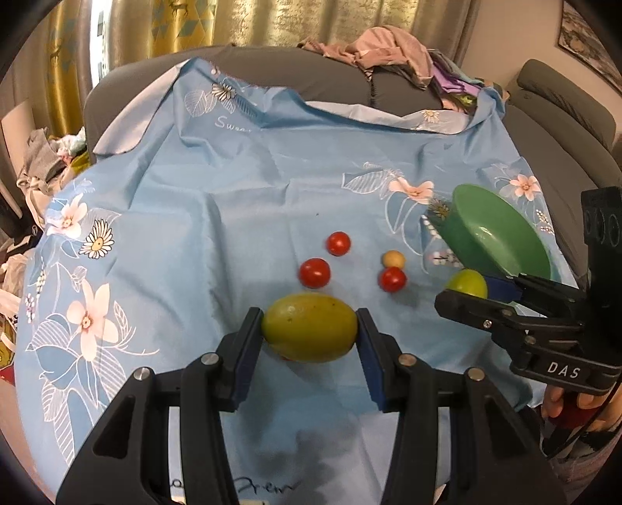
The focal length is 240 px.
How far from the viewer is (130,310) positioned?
178 mm

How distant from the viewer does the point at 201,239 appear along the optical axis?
0.22 meters

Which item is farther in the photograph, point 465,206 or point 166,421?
point 465,206

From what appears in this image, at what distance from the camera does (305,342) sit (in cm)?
9.5

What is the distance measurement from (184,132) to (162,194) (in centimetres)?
19.3

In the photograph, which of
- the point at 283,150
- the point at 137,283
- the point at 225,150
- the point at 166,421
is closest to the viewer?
the point at 166,421

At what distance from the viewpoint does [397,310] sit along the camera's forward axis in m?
0.24

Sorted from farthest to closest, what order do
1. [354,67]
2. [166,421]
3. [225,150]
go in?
[354,67] > [225,150] > [166,421]

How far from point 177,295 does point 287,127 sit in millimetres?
452

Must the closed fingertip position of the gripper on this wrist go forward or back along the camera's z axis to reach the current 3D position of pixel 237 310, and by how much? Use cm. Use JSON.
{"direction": "forward", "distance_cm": 8.0}

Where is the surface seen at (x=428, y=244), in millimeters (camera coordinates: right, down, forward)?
(150, -12, 280)

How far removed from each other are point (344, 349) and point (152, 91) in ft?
1.84

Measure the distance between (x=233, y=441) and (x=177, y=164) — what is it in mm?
396

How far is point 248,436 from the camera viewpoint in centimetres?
12.2

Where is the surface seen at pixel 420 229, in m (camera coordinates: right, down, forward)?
(0.146, -0.032, 0.297)

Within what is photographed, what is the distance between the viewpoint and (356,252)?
0.928 feet

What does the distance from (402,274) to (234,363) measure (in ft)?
0.69

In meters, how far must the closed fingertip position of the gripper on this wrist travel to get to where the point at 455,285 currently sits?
0.09

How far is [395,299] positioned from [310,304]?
174 mm

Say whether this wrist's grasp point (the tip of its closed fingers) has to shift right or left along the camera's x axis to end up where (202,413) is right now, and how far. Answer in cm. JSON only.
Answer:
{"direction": "left", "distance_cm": 2.9}

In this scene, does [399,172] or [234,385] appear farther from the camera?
[399,172]

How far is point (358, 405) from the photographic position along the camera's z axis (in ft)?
0.51

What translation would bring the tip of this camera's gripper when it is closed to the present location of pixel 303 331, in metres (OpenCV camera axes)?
(-0.003, -0.003, -0.035)

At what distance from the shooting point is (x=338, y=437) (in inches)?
5.01

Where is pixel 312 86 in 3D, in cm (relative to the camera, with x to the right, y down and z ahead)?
(0.2, -40.4, 47.4)

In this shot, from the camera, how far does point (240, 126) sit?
464 millimetres

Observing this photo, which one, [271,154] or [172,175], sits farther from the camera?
[271,154]
